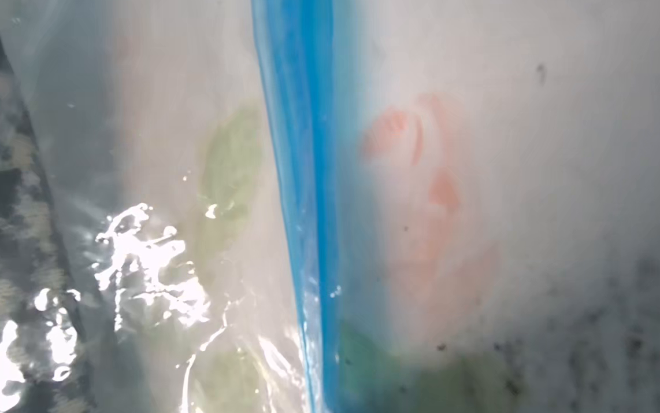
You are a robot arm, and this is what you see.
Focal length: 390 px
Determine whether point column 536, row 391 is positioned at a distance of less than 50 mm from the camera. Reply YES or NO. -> NO
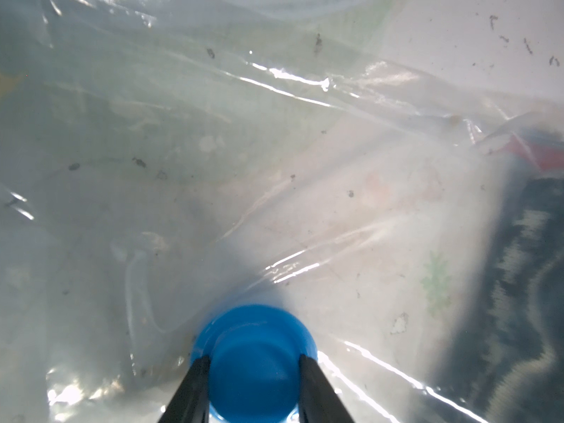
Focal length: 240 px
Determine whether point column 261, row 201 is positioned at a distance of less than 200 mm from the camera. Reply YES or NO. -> YES
